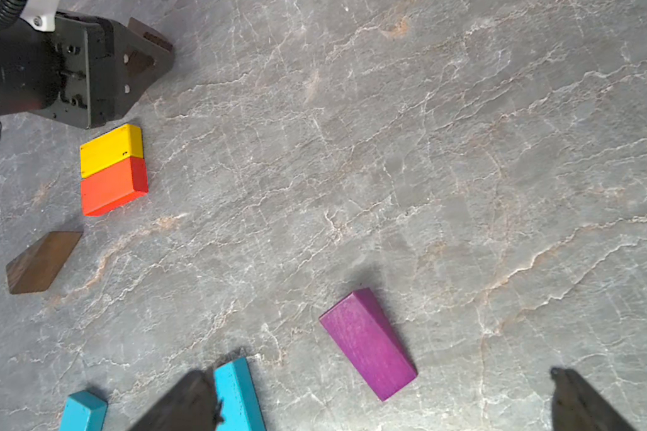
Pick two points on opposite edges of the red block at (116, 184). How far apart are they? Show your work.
True span ≈ 6.3 cm
Edges: (82, 201), (146, 171)
Span in pixels = √((146 − 82)² + (201 − 171)²) = 71 px
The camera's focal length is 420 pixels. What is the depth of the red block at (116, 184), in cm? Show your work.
Distance = focal length × true span ÷ span in pixels = 420 × 6.3 ÷ 71 = 37.3 cm
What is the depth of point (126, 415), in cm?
33.4
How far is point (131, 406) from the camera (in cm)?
33.3
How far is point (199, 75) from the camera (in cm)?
36.9
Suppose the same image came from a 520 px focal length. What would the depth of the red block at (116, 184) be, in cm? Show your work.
Distance = focal length × true span ÷ span in pixels = 520 × 6.3 ÷ 71 = 46.1 cm
